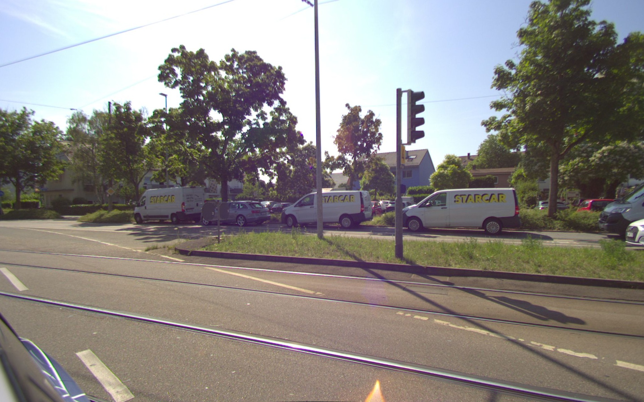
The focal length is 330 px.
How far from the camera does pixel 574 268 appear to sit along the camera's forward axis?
19.5ft

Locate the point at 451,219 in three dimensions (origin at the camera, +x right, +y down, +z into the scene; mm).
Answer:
(5816, 828, 14458)

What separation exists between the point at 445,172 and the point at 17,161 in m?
46.3

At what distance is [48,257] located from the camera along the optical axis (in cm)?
919

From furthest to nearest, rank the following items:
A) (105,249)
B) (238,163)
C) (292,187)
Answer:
(292,187) → (238,163) → (105,249)

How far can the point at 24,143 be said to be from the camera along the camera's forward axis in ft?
120

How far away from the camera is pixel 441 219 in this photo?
14.5 metres

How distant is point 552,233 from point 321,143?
10.7m

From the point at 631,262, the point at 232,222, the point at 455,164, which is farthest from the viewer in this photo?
the point at 455,164

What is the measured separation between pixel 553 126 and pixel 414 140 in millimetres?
11071

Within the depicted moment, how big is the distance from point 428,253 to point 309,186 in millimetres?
43532

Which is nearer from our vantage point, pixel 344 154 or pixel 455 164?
pixel 344 154

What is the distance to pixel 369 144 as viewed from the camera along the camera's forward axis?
1862 cm

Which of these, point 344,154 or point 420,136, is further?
point 344,154

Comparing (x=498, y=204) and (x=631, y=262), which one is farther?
(x=498, y=204)

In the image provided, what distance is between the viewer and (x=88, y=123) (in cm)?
4025

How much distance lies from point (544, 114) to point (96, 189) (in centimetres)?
4655

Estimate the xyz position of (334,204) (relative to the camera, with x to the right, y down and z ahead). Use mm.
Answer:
(920, 223, 17321)

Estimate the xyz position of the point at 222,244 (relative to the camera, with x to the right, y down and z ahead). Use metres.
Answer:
(-2.65, 1.22, 9.40)

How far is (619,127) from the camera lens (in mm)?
14301

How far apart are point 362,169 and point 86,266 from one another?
14482 mm

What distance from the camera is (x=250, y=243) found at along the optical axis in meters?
9.46

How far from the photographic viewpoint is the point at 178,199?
22.2 metres
